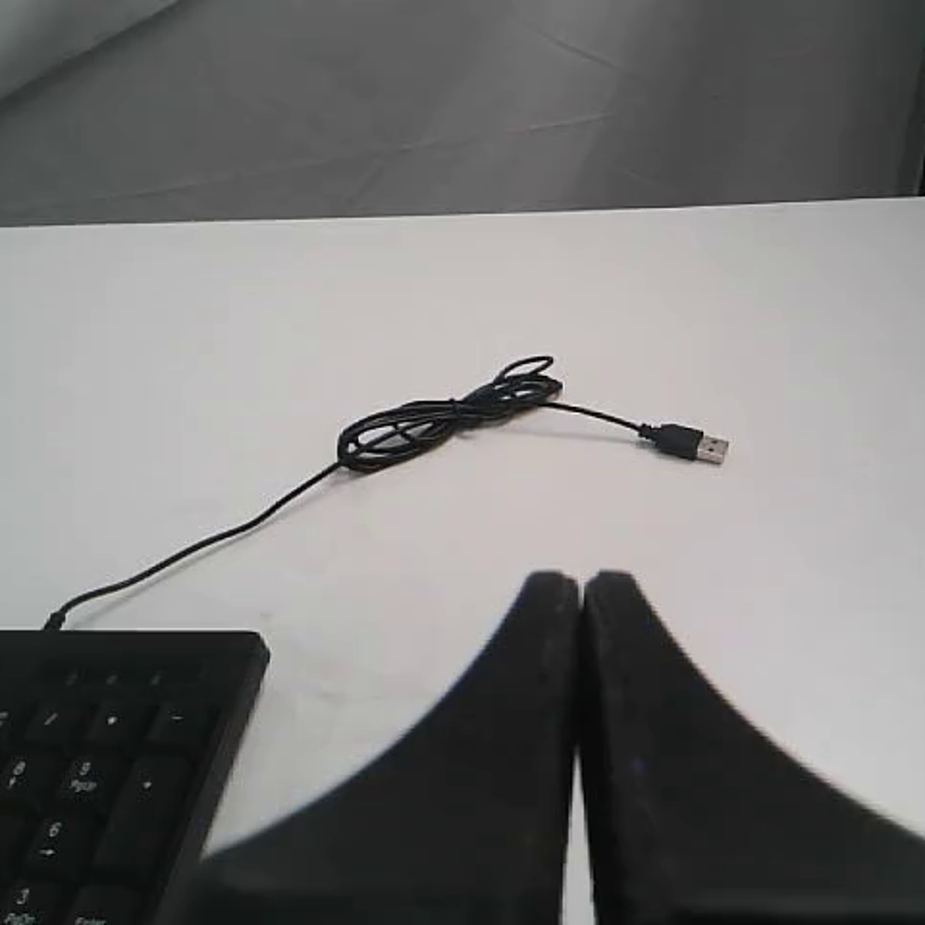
How far ahead, along the approach direction, is the keyboard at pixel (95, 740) from the gripper fingers? I need it in millimeters. Reply in plain English. -> It's 133 mm.
From what the wrist cam shows, up or down to be dead-on the keyboard? Reply in plain English. -> Shift down.
Compute the lateral displacement of the keyboard from the center of the fingertips. I need it in millimeters. Reply in plain English. -> Close to 139 mm left.
